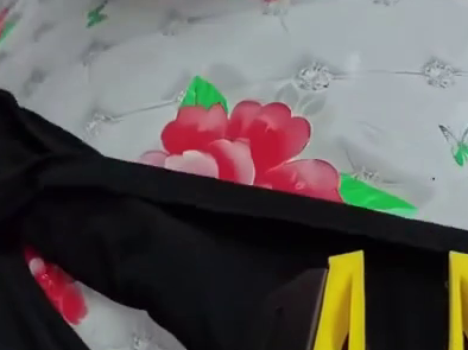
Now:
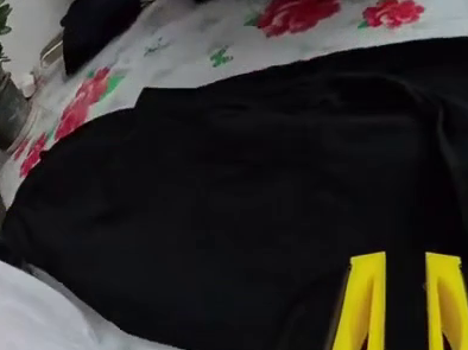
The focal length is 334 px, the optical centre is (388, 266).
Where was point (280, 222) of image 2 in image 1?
[106, 232]
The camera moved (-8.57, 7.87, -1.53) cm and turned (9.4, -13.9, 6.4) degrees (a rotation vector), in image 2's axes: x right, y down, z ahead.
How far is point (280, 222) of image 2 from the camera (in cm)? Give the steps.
Match in image 1: (106, 232)
Lens distortion: too large to triangulate
Estimated depth ≈ 30.1 cm
